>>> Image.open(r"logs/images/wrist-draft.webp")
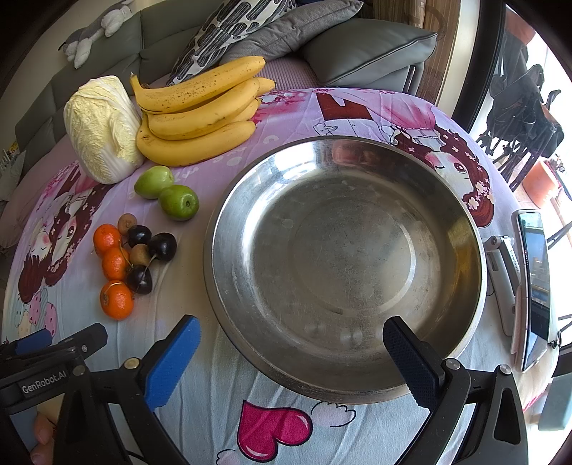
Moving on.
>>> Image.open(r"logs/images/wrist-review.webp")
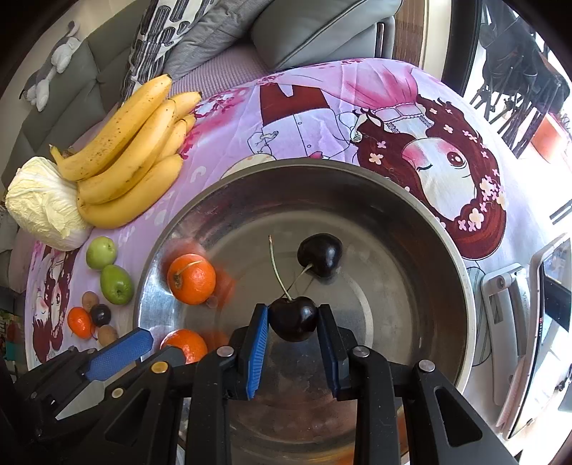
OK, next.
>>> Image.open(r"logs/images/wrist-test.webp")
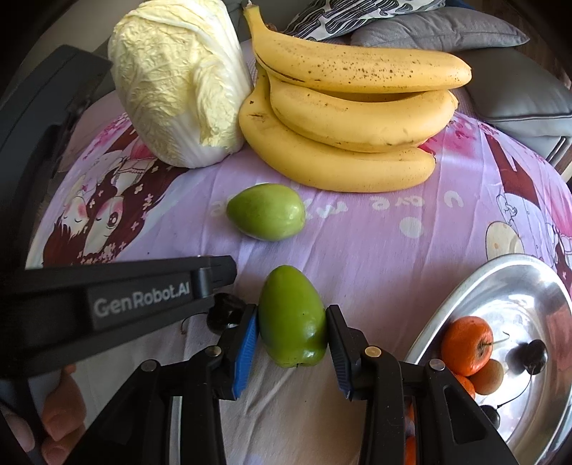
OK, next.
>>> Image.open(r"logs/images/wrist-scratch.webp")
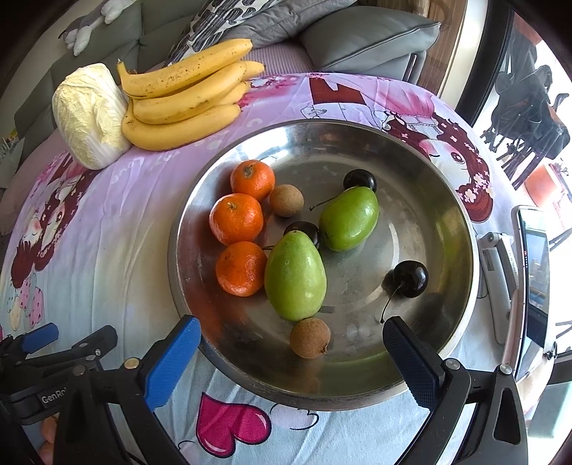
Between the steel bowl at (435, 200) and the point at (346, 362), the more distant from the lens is the steel bowl at (435, 200).
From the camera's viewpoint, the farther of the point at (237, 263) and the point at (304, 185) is the point at (304, 185).
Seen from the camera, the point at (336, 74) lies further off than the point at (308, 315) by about 18.1 centimetres.
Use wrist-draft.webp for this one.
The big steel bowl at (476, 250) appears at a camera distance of 14.0 centimetres.
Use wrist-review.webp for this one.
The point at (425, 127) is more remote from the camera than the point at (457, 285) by 7.0 centimetres.
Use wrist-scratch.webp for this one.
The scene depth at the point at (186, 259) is 14.3 centimetres.
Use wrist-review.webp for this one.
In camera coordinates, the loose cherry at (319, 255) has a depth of 13.3 centimetres.
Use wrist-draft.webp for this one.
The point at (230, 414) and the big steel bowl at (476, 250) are 23.6 centimetres apart.
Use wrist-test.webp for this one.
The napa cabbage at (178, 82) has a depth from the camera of 9.3 centimetres.
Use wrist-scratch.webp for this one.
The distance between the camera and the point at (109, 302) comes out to 14.9 centimetres.
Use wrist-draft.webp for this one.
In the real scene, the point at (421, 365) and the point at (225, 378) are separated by 12.8 centimetres, point to point.
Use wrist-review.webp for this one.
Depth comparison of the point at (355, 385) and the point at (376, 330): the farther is the point at (376, 330).
